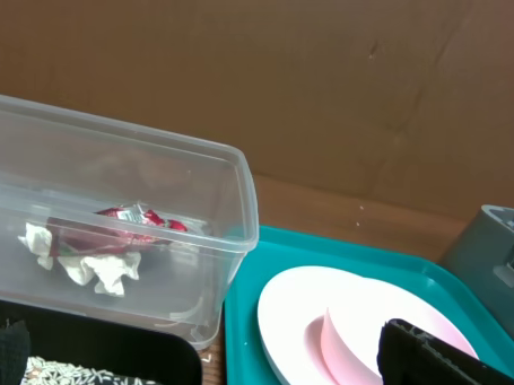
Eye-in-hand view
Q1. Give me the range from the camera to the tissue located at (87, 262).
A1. Looks like 0.300 m.

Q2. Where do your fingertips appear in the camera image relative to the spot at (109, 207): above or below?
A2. The fingertips appear below the spot at (109, 207) in the camera image.

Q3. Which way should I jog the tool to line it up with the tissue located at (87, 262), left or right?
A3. Left, I think.

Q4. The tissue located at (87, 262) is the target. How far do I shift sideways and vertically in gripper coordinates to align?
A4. Move the gripper 0.097 m to the left and 0.103 m down.

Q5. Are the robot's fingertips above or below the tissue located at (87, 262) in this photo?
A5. In the photo, the robot's fingertips are below the tissue located at (87, 262).

